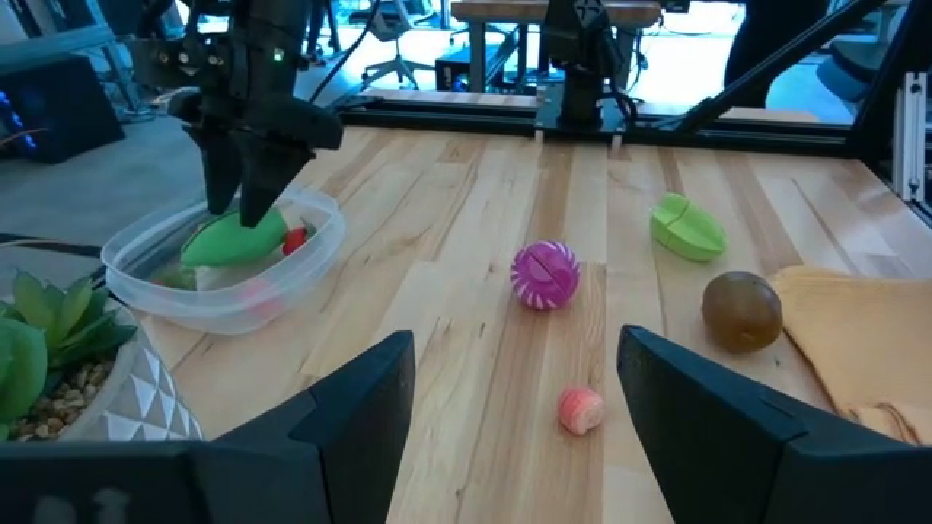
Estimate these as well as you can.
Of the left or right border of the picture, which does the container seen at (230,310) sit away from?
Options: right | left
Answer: right
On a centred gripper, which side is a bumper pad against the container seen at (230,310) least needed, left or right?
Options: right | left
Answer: right
